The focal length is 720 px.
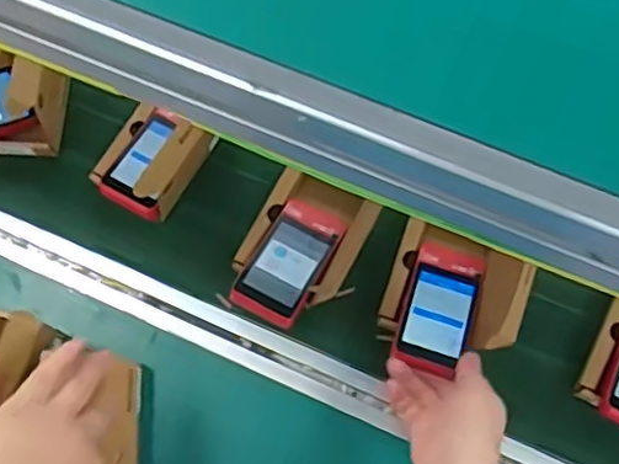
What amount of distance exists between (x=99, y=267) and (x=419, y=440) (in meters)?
0.355

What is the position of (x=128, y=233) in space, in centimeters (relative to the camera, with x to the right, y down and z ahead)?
(-17.8, 0.1, 70.4)

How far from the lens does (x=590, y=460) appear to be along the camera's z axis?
2.128ft

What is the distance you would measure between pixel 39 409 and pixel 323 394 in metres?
0.266

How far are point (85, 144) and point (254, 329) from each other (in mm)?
256

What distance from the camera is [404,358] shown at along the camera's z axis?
61.0cm

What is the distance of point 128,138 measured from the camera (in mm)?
701

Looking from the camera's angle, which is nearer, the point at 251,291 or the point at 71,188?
the point at 251,291

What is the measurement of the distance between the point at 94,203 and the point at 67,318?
0.118 m

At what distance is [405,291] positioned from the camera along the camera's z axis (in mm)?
658

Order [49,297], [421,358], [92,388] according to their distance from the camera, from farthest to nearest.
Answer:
[49,297]
[421,358]
[92,388]

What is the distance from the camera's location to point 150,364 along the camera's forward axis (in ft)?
2.142

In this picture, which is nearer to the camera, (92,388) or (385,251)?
(92,388)

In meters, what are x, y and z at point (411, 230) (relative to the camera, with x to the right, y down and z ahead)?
(0.096, -0.001, 0.681)

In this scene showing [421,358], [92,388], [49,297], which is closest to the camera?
[92,388]

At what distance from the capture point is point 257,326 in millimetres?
673

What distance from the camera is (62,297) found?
671 millimetres

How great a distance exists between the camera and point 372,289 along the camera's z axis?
2.232 ft

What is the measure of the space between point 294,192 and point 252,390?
0.634 ft

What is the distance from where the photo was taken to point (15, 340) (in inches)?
21.59

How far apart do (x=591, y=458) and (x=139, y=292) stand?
448mm

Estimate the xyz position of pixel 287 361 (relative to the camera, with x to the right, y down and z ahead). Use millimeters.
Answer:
(-21, 121, 670)
